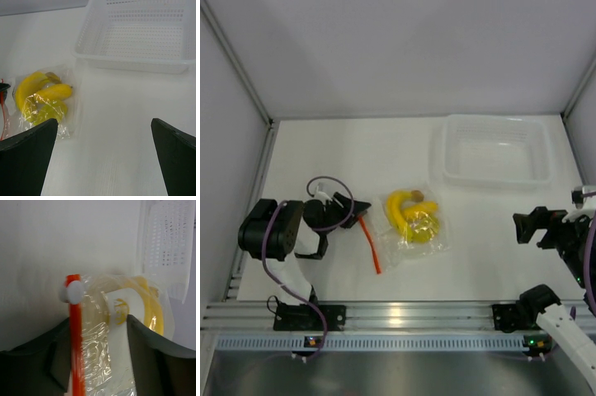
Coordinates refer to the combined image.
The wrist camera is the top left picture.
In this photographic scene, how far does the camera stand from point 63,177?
0.410 meters

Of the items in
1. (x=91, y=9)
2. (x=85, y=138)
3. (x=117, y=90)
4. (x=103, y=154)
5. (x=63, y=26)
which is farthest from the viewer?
(x=63, y=26)

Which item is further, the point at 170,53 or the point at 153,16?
the point at 153,16

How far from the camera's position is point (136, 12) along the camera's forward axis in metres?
0.534

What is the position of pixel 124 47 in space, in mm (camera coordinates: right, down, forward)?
(88, -168, 529)

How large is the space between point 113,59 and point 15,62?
1.446ft

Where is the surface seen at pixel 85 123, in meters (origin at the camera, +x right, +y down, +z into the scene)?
(-0.034, 0.072, 0.456)

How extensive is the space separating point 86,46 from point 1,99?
0.348 meters

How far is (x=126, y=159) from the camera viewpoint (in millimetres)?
387

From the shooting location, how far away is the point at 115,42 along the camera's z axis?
54.7 cm

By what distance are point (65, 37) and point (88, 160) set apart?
0.467m

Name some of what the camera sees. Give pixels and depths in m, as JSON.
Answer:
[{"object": "bag", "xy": [68, 106], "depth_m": 0.495}]

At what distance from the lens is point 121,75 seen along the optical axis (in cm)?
49.0

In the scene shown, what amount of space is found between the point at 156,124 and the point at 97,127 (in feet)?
1.037

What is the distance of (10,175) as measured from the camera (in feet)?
0.261

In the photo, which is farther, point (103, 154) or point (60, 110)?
point (60, 110)

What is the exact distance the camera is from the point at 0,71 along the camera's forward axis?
0.647 metres

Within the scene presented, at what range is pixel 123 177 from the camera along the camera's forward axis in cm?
37.2
